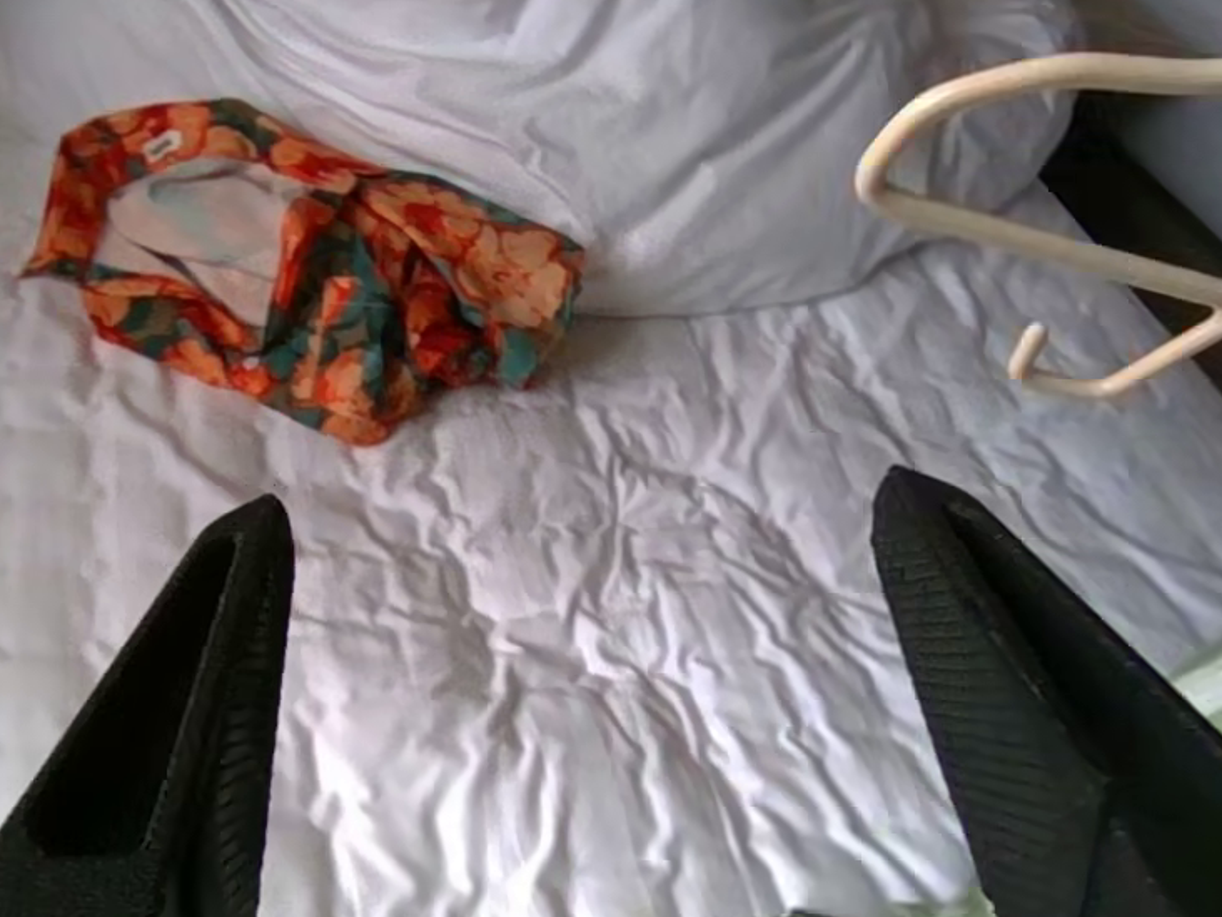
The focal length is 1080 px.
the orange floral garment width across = 19.9 cm.
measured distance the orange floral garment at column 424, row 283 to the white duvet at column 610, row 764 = 38.1 cm.
